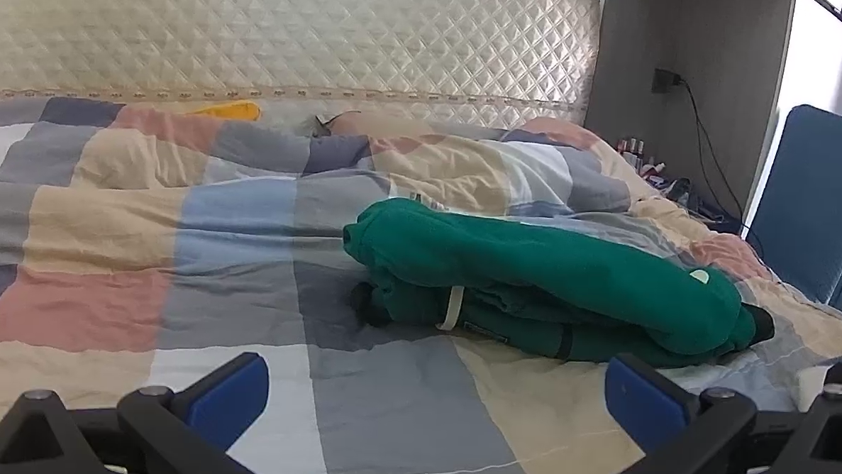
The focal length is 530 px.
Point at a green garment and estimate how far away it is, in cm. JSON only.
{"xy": [563, 294], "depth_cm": 53.5}
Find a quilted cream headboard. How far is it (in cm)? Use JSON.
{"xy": [298, 28], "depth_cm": 117.7}
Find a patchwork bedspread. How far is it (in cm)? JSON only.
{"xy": [82, 249], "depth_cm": 62.1}
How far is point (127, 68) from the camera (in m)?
1.033
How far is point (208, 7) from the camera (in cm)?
107.1
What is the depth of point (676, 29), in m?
1.659
